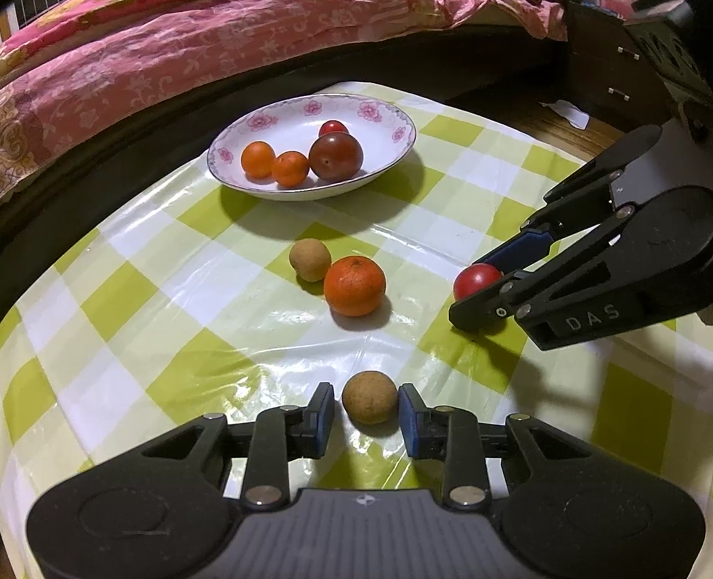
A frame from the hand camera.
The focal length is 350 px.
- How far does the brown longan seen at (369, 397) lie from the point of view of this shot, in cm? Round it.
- Roughly 14 centimetres.
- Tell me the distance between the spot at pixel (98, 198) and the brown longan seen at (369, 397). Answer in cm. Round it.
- 31 centimetres
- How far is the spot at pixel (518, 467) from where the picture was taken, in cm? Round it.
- It's about 7 centimetres away.
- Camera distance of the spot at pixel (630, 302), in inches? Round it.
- Its depth is about 3 inches.
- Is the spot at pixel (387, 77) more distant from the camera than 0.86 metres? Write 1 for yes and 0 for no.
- 0
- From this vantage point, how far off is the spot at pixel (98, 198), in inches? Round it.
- About 10 inches from the camera.
